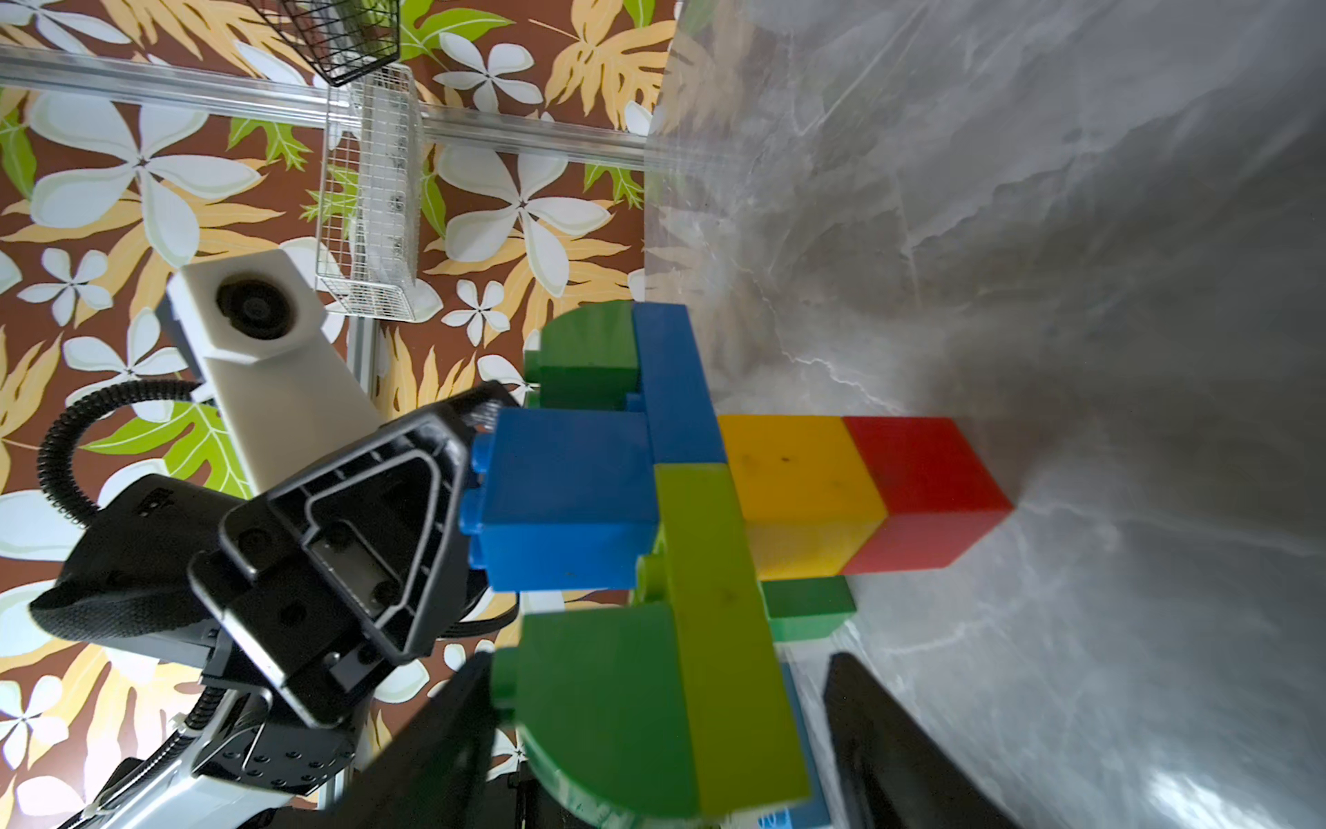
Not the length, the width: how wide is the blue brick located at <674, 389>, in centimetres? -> Just about 1.9 cm.
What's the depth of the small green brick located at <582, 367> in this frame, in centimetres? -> The small green brick located at <582, 367> sits about 13.4 cm away.
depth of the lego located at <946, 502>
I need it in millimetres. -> About 122 mm.
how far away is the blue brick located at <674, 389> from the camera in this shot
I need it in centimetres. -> Estimated at 13.1 cm.
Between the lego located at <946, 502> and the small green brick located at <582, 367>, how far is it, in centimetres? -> Close to 10.4 cm.
